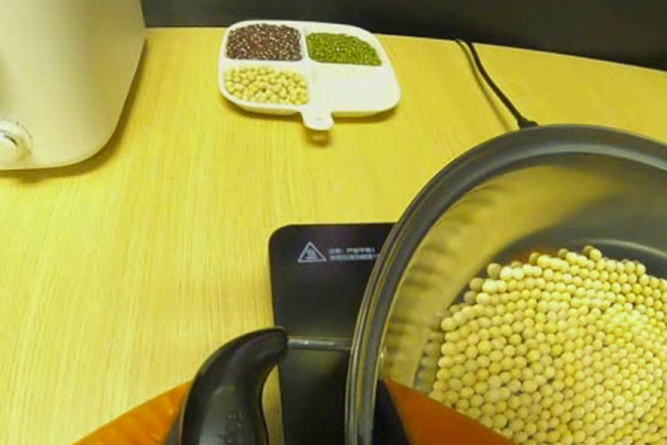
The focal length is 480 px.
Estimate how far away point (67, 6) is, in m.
0.24
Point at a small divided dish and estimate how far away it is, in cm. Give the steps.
Pixel: (350, 87)
Endpoints: (217, 69), (397, 80)
Apparent span = √((397 - 217)² + (80 - 69)²) = 180 px
Actual span ≈ 16.0 cm
Distance = focal length × actual span / apparent span = 480 × 16.0 / 180 = 42.7 cm
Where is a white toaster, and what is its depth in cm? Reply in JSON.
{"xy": [20, 14], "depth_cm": 22.6}
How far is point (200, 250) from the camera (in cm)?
27.9
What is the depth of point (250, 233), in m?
0.29
